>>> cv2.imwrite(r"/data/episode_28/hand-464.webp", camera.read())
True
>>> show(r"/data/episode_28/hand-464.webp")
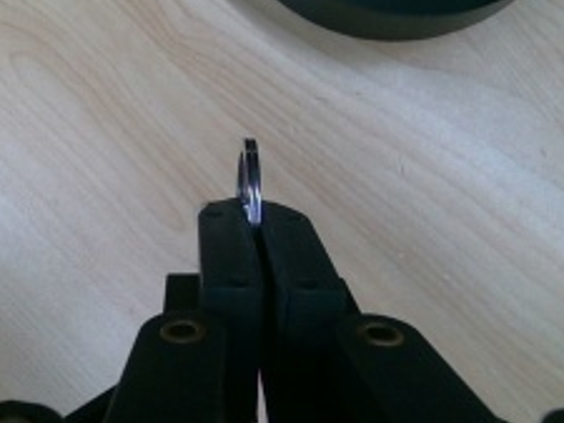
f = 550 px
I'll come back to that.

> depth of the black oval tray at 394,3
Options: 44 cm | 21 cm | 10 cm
21 cm
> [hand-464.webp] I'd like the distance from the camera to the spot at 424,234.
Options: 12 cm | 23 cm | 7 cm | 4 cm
23 cm
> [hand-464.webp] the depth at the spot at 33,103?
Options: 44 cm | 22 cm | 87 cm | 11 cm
22 cm
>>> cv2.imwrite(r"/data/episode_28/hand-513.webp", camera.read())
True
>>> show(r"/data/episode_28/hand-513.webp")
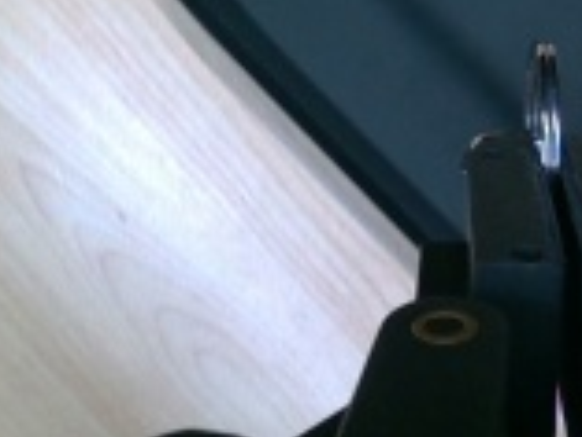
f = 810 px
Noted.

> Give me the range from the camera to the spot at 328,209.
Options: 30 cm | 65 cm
30 cm
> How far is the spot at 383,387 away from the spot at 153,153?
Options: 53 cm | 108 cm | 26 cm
26 cm
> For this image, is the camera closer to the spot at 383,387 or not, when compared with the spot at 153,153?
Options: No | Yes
Yes
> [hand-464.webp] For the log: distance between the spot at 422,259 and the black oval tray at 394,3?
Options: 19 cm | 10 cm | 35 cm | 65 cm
10 cm
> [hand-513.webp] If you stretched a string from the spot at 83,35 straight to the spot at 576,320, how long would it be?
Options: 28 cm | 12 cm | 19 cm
28 cm
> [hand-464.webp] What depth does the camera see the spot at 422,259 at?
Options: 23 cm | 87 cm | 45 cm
23 cm
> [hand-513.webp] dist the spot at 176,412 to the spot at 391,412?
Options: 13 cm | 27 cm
27 cm
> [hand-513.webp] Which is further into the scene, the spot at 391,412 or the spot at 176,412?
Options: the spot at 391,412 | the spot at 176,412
the spot at 176,412
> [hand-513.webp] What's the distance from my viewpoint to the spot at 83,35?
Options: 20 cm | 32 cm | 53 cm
32 cm
